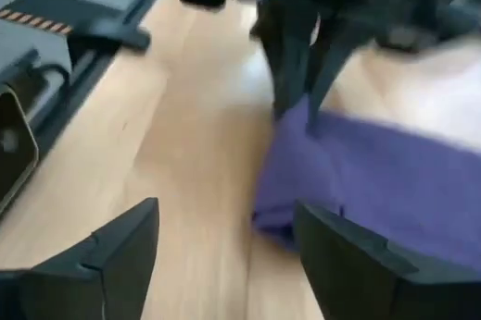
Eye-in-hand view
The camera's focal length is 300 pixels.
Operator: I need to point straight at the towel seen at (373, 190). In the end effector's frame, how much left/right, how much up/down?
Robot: right by 9.7 cm, then down by 2.7 cm
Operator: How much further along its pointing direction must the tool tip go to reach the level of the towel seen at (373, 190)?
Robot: 6.9 cm
